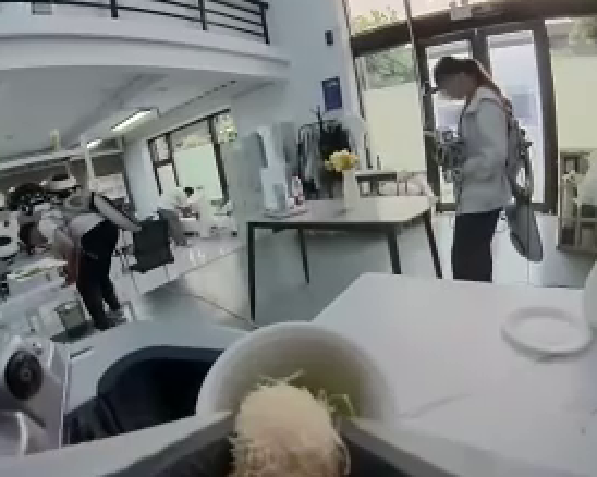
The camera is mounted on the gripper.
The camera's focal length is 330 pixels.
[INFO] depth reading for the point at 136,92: 4.10 meters
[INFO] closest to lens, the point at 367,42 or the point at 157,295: the point at 157,295
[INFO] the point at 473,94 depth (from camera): 1.51 meters
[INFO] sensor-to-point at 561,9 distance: 2.82 meters
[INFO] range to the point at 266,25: 4.76 meters
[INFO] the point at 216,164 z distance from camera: 5.92 meters
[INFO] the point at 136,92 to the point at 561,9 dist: 5.48 meters
